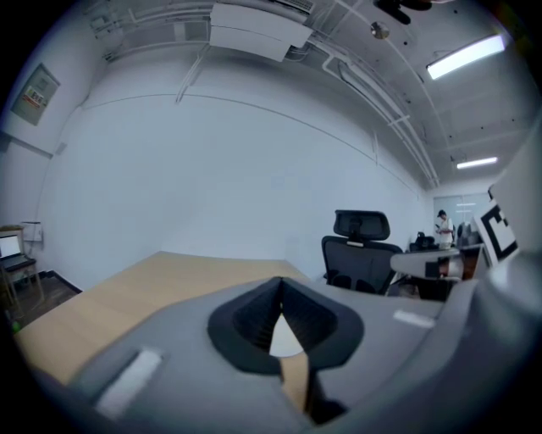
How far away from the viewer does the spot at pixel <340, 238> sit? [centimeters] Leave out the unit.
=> 75.3
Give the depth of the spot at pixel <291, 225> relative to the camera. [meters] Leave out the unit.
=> 1.067
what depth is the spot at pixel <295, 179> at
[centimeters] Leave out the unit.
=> 109.7
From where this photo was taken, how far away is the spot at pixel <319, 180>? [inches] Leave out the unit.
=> 46.9
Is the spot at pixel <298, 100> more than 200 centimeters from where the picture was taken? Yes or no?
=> no
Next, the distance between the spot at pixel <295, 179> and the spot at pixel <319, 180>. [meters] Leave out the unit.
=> 0.279
